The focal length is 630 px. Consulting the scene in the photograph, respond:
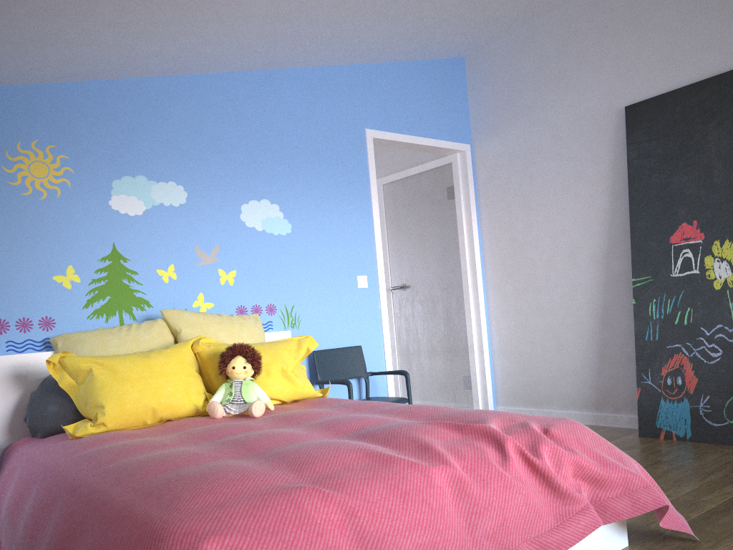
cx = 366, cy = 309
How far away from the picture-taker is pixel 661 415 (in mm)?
3662

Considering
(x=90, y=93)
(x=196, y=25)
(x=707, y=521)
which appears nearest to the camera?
(x=707, y=521)

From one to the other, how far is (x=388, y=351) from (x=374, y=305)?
33cm

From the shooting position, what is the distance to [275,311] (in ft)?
12.4

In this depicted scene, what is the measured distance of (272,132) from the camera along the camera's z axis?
12.7 feet

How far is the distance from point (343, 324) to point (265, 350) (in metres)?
1.15

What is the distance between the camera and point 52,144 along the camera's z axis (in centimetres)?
309

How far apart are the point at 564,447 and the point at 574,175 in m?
2.80

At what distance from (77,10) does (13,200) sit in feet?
3.28

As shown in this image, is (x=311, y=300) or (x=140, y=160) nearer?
(x=140, y=160)

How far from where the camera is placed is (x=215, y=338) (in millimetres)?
3144

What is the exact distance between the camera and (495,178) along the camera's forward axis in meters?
4.81

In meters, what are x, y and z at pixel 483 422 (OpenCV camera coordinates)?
(0.37, 0.36, 2.03)

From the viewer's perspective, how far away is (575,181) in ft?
14.0

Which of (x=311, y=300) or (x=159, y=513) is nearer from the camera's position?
(x=159, y=513)

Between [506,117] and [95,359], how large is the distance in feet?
11.2

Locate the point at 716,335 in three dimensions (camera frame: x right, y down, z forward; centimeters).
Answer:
(190, 14, 345)

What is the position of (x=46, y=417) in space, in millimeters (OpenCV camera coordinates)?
(-1338, 451, 2647)

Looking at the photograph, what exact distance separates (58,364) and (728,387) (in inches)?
130

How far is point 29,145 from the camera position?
303 cm

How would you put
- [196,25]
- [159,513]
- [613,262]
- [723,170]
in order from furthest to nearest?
[613,262] → [723,170] → [196,25] → [159,513]

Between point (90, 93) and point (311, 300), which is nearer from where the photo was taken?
point (90, 93)

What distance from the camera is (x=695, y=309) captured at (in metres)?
3.54
